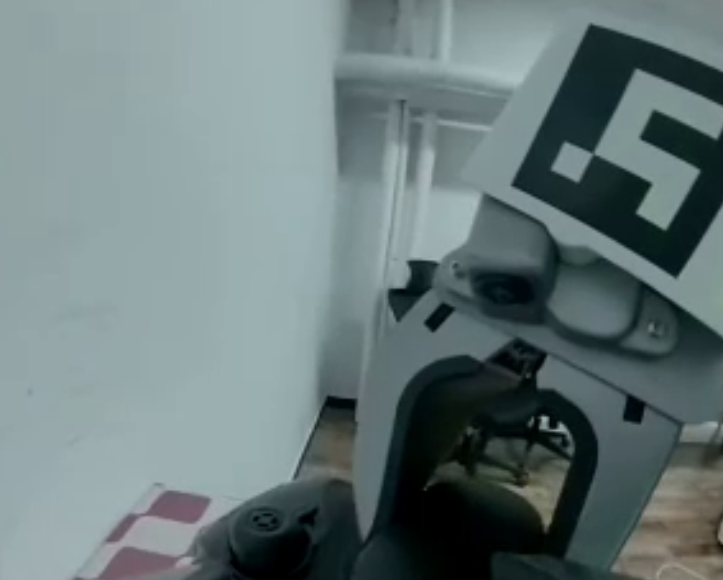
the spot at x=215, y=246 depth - 739 millimeters
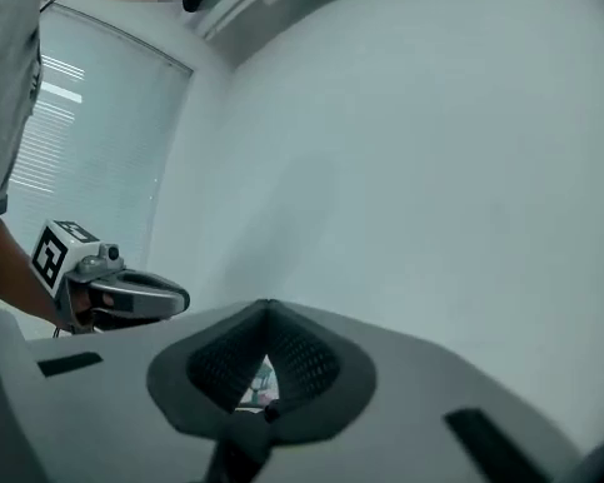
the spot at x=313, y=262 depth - 573 millimeters
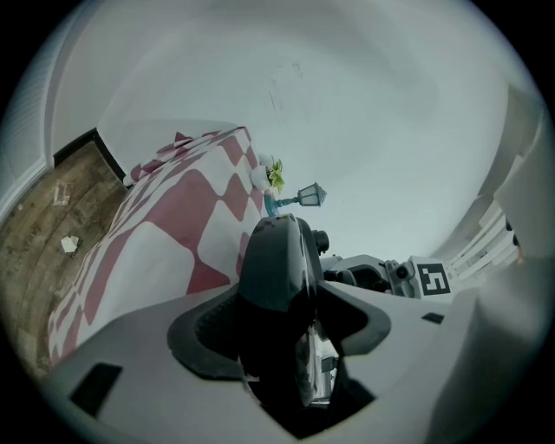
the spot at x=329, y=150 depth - 407 millimeters
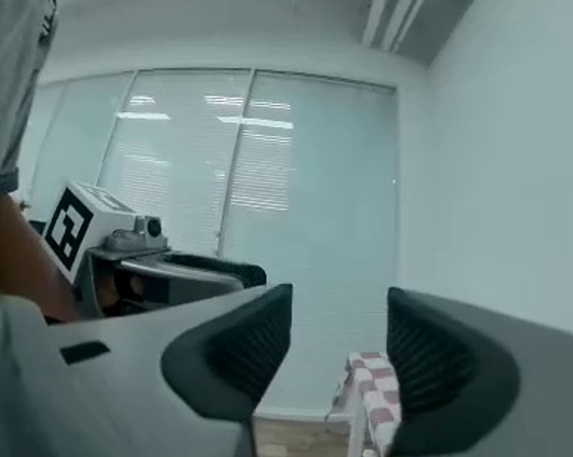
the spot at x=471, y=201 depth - 879 millimeters
